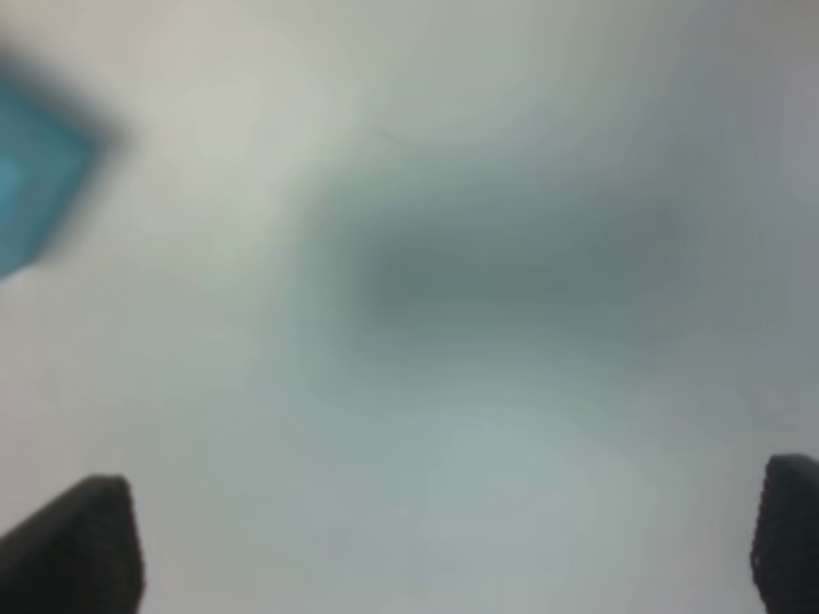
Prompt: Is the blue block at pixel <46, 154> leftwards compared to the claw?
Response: yes

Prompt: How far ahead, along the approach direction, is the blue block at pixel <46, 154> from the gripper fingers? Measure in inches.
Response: roughly 3.4 in

